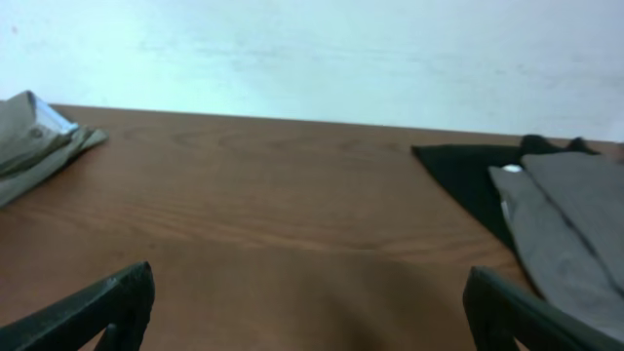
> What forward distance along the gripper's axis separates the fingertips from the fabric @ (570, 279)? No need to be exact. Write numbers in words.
twenty centimetres
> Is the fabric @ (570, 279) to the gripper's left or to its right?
right
